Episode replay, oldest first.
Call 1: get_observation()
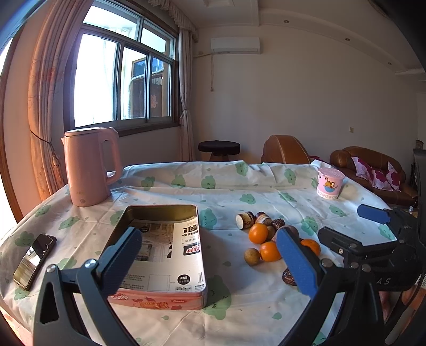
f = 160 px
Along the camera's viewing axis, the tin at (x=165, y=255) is 0.25 meters out.
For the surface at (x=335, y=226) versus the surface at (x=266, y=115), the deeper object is the surface at (x=266, y=115).
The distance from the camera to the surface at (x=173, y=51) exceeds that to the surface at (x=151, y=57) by 0.38 meters.
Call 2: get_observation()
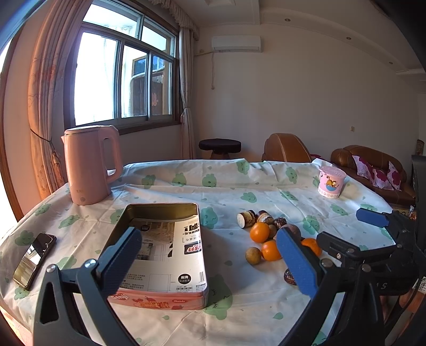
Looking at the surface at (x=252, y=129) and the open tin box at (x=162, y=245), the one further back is the surface at (x=252, y=129).
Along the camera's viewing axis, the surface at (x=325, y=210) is 0.36 meters out.
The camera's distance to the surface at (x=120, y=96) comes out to 1.21 meters.
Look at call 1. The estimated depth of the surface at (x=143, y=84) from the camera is 1.58 meters.
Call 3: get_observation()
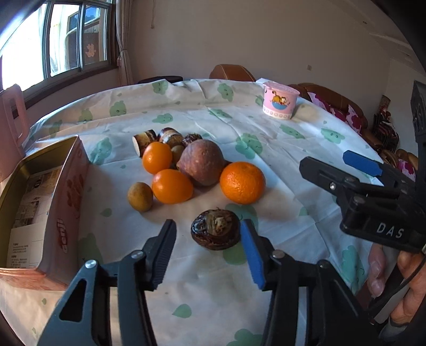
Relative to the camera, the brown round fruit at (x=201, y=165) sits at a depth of 0.15 meters.
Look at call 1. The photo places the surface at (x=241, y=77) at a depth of 2.14 meters.
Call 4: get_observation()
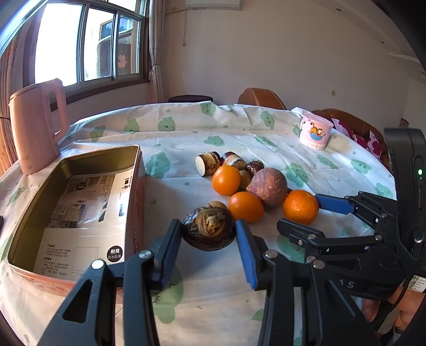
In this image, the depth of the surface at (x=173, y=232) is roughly 0.10 meters.
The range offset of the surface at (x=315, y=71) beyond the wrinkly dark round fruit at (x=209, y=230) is 1.57 meters.
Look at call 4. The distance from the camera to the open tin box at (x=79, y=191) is 0.19 meters.
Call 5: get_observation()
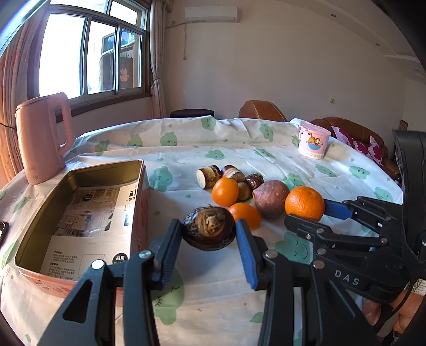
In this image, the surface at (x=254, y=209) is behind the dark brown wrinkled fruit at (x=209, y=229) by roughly 0.07 meters.
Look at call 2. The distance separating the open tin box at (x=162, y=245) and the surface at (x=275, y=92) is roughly 2.60 meters.
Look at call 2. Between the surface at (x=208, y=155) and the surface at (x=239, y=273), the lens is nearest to the surface at (x=239, y=273).
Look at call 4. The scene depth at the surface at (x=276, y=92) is 2.05 meters.
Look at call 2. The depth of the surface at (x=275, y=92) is 2.08 meters.
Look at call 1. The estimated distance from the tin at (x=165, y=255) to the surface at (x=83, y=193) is 0.31 meters.
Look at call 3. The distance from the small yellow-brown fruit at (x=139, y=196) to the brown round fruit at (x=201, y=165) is 0.06 meters.
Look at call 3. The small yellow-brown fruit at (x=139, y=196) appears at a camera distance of 0.14 meters.
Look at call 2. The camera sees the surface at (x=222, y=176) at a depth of 0.50 meters.
